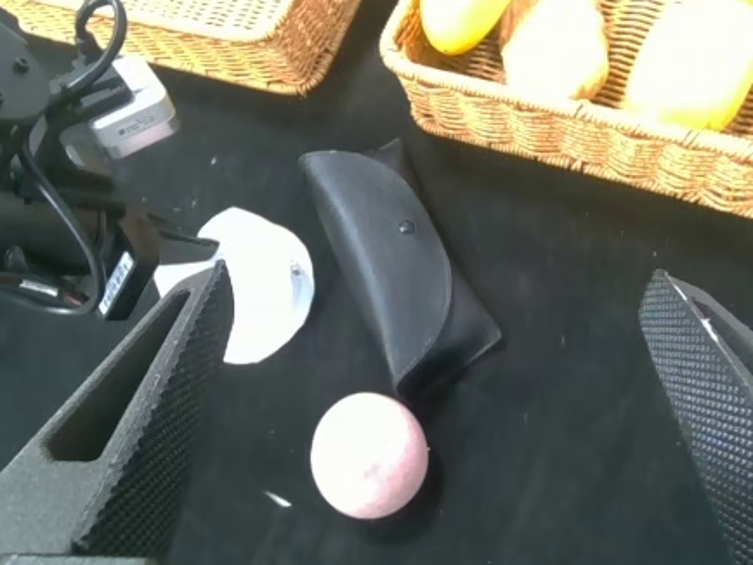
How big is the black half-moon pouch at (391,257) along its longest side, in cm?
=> around 17.3 cm
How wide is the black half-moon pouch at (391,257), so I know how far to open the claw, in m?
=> around 0.063 m
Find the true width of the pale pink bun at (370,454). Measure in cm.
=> around 6.6 cm
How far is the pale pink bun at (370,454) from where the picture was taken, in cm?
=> around 30.5 cm
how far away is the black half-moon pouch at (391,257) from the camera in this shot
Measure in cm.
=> around 34.0 cm
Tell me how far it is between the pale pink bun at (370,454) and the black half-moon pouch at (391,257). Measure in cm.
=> around 11.6 cm
